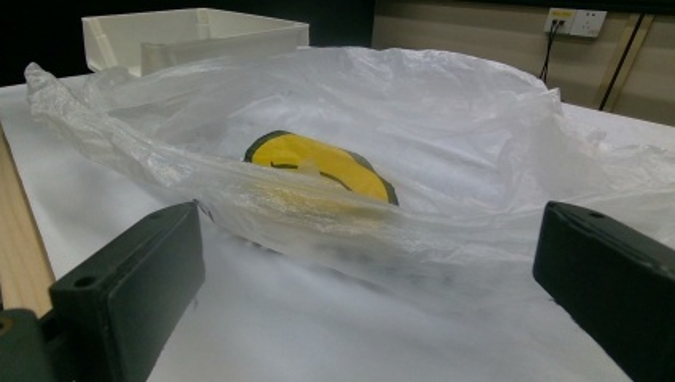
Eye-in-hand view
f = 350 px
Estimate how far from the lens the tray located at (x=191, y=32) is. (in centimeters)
60.5 cm
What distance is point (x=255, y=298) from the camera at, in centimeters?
18.7 cm
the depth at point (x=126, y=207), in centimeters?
25.6 cm
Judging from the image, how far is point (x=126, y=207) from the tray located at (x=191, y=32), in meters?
0.465 m
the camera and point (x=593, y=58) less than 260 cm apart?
yep
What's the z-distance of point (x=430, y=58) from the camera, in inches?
10.5 in
